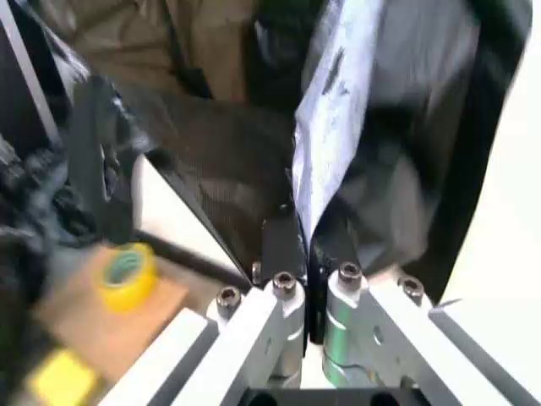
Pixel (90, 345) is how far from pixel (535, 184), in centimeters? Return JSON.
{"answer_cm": 70.7}

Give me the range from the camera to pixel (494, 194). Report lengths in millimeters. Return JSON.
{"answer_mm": 323}

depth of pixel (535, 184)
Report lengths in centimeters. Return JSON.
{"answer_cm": 30.0}

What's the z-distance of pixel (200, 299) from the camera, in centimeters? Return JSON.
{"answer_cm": 65.0}

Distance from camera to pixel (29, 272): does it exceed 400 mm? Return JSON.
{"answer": true}

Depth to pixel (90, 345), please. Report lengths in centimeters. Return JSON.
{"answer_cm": 51.9}

